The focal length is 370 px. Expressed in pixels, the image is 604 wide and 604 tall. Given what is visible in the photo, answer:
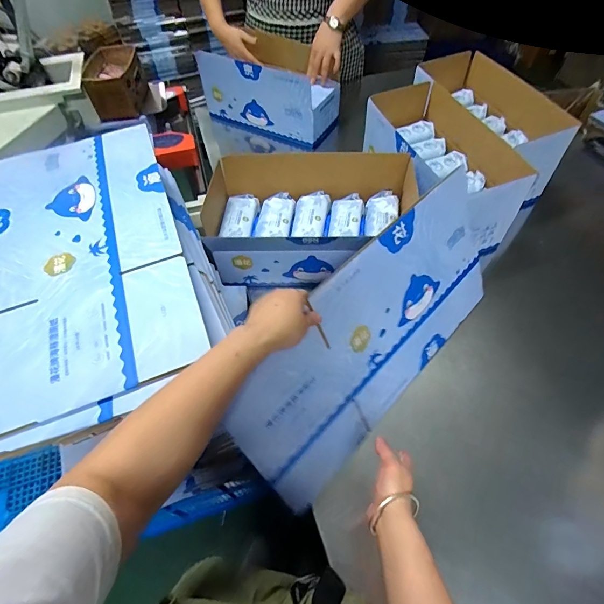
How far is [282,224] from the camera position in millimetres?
823

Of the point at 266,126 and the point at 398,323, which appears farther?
the point at 266,126

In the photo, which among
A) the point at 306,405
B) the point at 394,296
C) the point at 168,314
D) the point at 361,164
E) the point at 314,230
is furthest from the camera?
the point at 361,164

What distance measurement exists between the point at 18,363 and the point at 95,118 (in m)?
0.859

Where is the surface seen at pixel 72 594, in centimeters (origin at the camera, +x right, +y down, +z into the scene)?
(-13.8, 17.6, 22.3)

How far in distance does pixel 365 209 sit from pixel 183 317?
0.532m

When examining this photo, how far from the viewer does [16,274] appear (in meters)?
0.555

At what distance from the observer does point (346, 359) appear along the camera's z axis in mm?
584

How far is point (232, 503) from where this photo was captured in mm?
1291

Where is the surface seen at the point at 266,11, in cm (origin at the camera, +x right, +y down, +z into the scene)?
(-12.6, -102.2, 130.6)

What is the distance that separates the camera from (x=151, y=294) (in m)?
0.518

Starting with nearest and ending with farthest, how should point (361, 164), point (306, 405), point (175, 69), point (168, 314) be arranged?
point (168, 314)
point (306, 405)
point (361, 164)
point (175, 69)

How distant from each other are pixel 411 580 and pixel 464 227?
1.930 ft

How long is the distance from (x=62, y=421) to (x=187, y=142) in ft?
3.062

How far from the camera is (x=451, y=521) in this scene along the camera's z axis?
0.600m

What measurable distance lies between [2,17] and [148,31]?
97.8 cm

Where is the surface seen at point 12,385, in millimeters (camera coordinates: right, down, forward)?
(-359, 103, 460)

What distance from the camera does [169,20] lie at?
1.904 m

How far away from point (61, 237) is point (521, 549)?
2.829ft

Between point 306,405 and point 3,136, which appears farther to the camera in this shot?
point 3,136

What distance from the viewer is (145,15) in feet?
6.108

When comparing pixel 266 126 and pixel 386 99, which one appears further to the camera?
pixel 266 126

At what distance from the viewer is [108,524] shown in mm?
276
